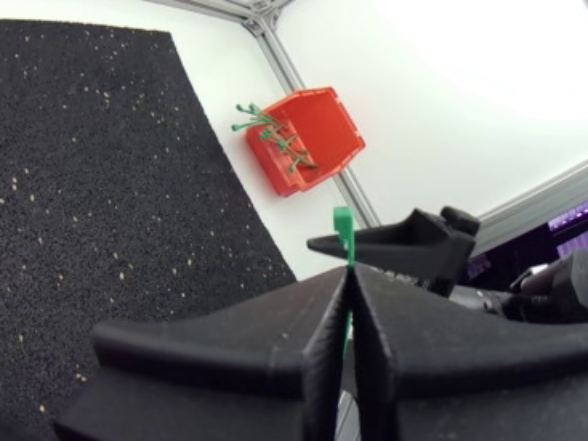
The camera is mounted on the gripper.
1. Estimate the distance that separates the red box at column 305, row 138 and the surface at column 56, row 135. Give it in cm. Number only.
53.5
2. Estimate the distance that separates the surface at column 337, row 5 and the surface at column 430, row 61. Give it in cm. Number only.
26.0
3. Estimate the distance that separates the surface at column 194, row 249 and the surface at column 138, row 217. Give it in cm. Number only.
7.8
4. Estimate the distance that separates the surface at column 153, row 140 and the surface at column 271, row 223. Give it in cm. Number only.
23.4
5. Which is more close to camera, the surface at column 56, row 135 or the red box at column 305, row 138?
surface at column 56, row 135
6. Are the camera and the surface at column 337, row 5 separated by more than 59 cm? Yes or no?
yes
